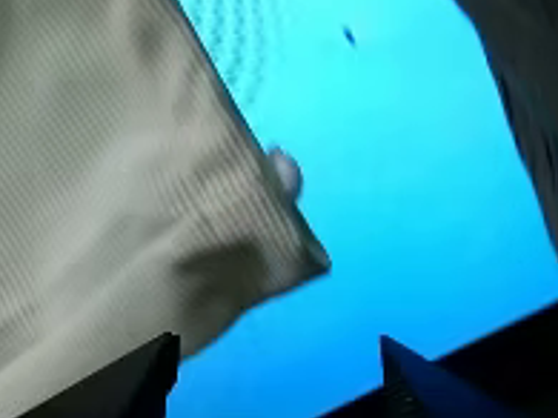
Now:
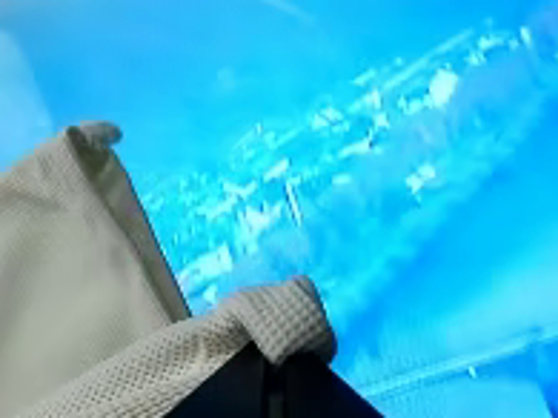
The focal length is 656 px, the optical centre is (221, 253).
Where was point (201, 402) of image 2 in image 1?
on the gripper
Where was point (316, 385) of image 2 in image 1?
on the gripper
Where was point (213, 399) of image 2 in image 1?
on the gripper
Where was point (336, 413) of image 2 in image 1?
on the gripper
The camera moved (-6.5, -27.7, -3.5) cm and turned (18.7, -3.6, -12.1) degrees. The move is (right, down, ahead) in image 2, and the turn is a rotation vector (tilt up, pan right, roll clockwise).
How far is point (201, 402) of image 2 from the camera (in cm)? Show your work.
Match in image 1: it moves with the camera, so can't triangulate
Depth ~ 12.3 cm
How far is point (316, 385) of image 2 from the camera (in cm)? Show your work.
Match in image 1: it moves with the camera, so can't triangulate
Depth ~ 13.1 cm
